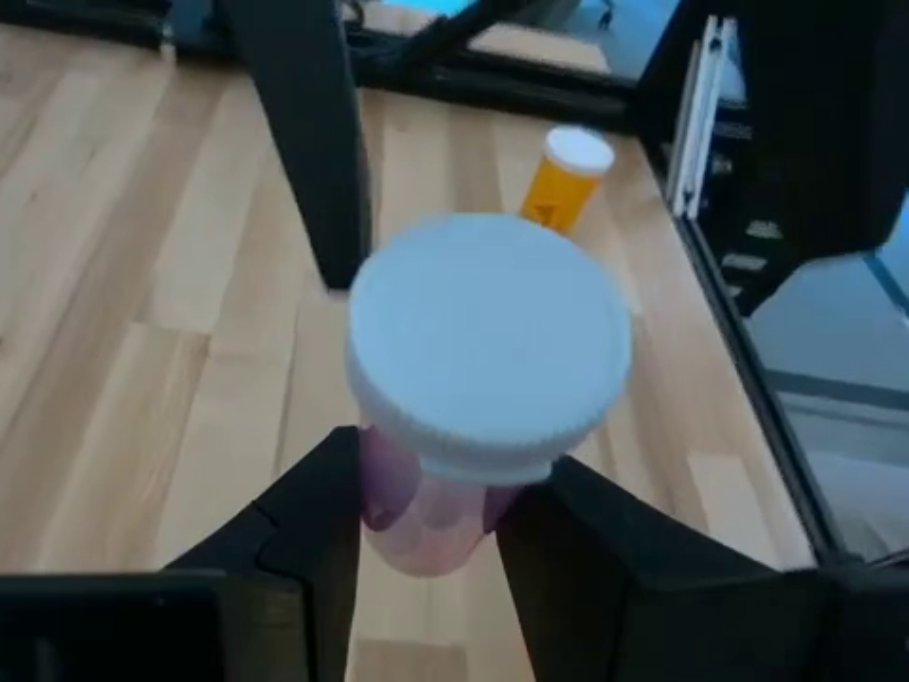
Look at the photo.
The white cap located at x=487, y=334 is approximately 2.6 centimeters in width.
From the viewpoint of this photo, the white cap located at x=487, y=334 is 5.6 centimeters away.
